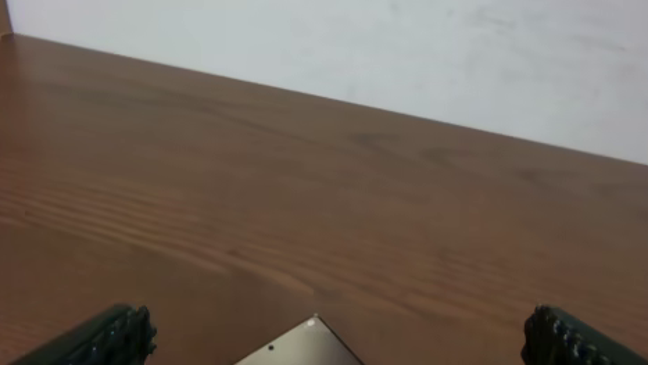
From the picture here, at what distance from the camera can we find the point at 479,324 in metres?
0.318

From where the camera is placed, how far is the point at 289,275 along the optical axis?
332 mm

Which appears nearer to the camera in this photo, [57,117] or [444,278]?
[444,278]

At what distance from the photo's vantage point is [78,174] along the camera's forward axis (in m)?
0.395

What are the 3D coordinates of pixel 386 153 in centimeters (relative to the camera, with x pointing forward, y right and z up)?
(50.9, 7.1, 3.3)

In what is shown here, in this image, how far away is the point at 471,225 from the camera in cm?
41.6

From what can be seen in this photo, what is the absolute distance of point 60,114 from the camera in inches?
18.62

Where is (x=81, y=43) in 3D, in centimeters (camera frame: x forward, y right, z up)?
(63.1, -33.8, 19.4)

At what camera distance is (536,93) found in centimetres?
56.3

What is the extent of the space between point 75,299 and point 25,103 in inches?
11.61

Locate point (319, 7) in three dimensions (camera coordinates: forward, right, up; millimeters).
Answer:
(551, -5, 216)

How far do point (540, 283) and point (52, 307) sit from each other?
352mm

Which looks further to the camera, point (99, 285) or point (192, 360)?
point (99, 285)

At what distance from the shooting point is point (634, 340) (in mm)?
325

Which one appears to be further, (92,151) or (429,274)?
(92,151)

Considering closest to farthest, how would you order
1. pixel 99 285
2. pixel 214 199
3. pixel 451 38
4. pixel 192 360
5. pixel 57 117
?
pixel 192 360 < pixel 99 285 < pixel 214 199 < pixel 57 117 < pixel 451 38

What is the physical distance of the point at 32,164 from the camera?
0.397 metres

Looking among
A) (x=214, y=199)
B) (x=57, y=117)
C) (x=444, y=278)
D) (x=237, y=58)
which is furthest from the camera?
(x=237, y=58)

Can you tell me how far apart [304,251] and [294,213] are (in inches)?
1.97

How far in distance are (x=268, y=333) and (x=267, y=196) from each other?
0.147m

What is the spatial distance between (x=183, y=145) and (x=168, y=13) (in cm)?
23.1

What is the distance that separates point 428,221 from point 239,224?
0.169 m

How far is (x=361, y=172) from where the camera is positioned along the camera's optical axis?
1.521 feet
